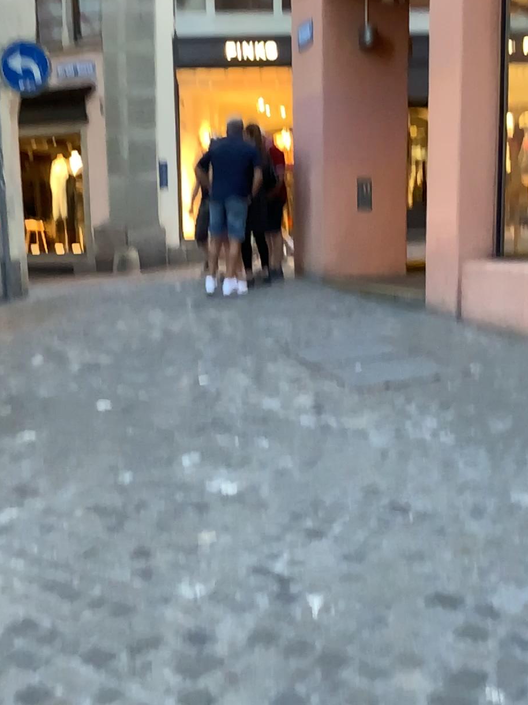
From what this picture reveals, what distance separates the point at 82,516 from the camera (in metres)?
3.63

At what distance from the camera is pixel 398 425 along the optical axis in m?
4.59

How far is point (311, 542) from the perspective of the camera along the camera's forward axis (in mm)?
3176

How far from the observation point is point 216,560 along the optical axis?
10.2 ft

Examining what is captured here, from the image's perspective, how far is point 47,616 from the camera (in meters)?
2.78

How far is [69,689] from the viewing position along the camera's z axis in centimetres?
234

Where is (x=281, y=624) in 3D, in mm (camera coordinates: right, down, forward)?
(49, 772, 2603)

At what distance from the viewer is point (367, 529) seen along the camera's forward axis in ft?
10.6

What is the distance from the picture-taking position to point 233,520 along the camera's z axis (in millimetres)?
3440

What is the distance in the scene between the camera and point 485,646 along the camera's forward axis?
2.37 metres
